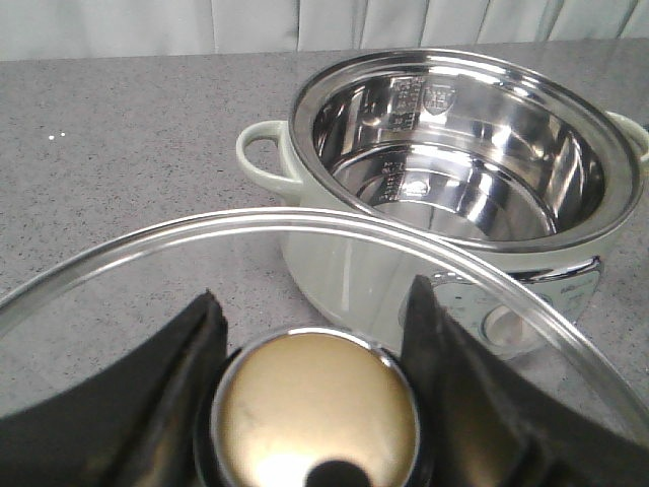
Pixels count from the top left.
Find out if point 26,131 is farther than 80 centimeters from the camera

nope

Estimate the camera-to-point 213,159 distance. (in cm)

51.9

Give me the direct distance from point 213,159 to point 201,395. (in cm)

44.0

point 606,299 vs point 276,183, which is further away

point 606,299

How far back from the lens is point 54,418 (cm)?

6.9

